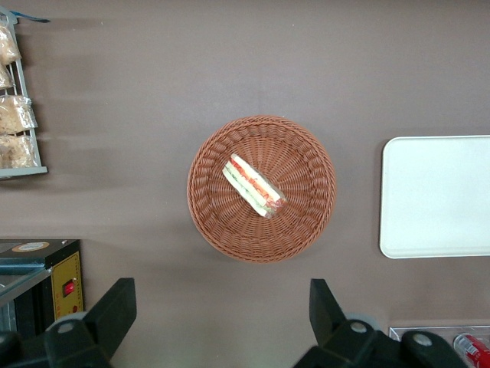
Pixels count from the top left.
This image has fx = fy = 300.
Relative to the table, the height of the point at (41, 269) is 5 inches.
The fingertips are 19 inches off the table.
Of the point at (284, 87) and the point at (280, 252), the point at (284, 87) is lower.
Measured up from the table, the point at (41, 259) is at 5 inches.
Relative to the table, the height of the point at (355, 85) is 0 inches.
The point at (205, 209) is 1 inch above the table.
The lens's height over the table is 25 inches.
